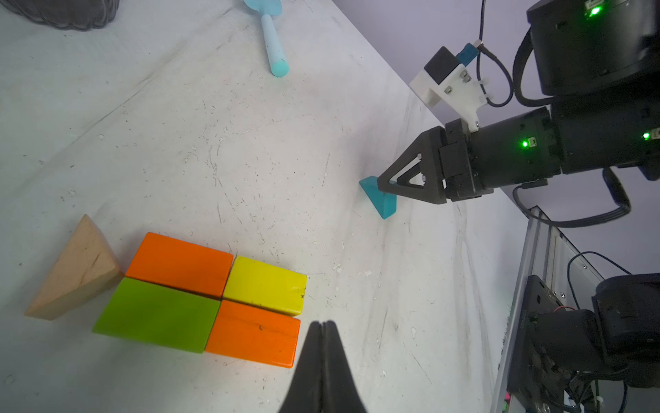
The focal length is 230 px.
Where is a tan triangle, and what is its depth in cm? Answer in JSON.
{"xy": [76, 272], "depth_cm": 13.8}
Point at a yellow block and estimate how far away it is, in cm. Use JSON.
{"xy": [266, 284], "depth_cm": 17.9}
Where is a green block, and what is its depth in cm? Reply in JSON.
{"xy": [157, 314], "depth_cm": 14.4}
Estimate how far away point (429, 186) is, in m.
0.228
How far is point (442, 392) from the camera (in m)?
0.233
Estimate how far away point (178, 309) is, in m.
0.150
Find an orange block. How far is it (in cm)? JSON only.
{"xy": [178, 263], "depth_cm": 16.2}
